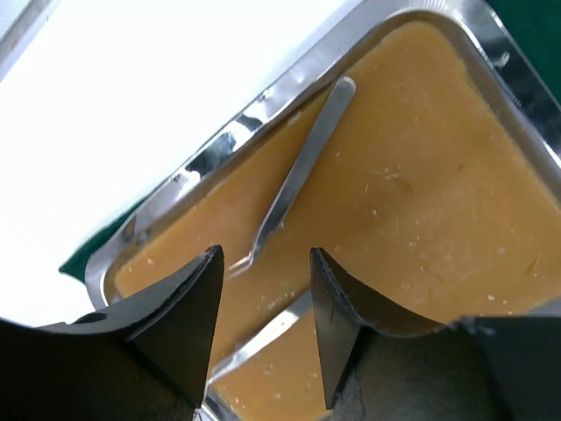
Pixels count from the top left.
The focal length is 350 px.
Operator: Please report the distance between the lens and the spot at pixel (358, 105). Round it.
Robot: Approximately 0.16 metres.
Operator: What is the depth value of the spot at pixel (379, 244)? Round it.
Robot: Around 0.18 metres.
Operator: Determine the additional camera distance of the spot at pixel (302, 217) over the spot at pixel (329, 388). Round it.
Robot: Estimated 0.09 metres.
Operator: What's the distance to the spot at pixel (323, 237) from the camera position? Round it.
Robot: I'd say 0.18 metres.
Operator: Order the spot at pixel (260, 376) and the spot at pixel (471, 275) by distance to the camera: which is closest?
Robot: The spot at pixel (471, 275) is the nearer one.
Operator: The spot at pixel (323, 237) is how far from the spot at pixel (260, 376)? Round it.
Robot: Close to 0.10 metres.
